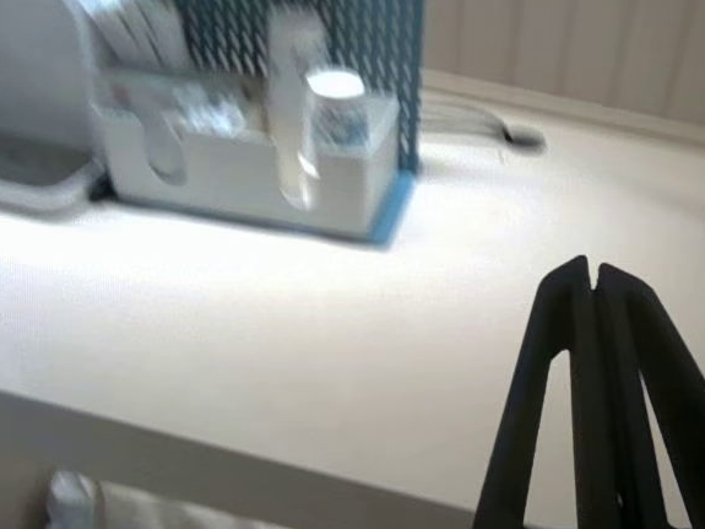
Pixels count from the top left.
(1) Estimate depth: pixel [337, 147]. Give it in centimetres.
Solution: 81.7 centimetres.
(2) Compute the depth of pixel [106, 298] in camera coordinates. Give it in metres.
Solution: 0.794 metres.
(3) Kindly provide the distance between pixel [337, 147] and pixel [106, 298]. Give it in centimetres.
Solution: 25.4 centimetres.
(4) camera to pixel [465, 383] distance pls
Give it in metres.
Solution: 0.695 metres.
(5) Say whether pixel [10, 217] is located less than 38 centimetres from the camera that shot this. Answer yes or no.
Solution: No.
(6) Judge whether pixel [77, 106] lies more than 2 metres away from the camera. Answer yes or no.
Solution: No.
